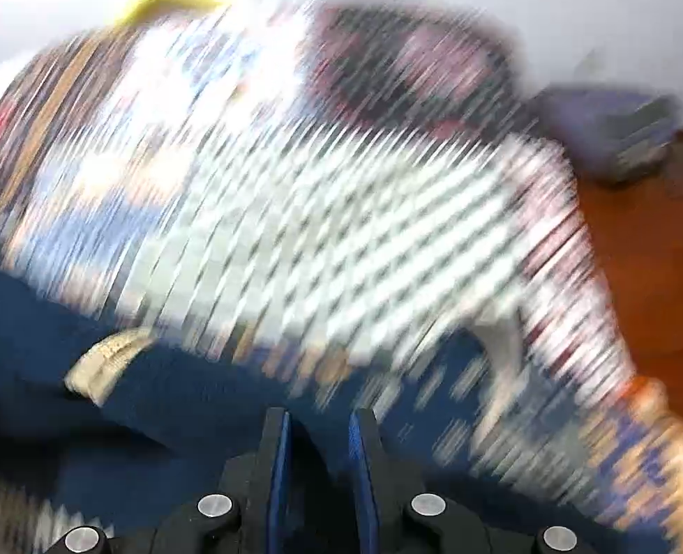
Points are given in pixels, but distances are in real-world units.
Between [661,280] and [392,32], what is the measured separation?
93.4 centimetres

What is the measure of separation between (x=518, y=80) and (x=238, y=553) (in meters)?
0.52

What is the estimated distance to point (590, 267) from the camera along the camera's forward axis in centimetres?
32.4

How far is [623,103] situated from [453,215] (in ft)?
3.46

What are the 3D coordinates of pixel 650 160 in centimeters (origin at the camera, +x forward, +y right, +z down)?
(100.1, 91.5, -36.6)

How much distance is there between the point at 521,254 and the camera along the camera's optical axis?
1.044 feet

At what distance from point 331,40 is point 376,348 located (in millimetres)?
329

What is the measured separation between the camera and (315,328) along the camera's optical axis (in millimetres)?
273

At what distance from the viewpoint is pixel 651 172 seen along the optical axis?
1.07 m

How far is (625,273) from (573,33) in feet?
2.48

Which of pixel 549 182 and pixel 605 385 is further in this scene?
pixel 549 182

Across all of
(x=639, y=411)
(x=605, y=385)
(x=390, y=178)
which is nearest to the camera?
(x=639, y=411)

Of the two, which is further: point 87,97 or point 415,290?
point 87,97

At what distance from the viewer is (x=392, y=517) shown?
2.91 inches

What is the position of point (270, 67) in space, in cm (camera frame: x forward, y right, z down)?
(39.1, -6.7, -21.1)

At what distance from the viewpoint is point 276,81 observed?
38.7 cm

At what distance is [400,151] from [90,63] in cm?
40.5

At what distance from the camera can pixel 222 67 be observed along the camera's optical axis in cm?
38.5

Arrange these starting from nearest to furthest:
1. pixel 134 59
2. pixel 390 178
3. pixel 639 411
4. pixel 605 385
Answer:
pixel 639 411 < pixel 605 385 < pixel 390 178 < pixel 134 59

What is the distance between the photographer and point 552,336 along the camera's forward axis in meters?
0.28

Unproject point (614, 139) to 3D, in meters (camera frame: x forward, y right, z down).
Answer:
(0.962, 0.746, -0.392)

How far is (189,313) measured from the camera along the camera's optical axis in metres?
0.26
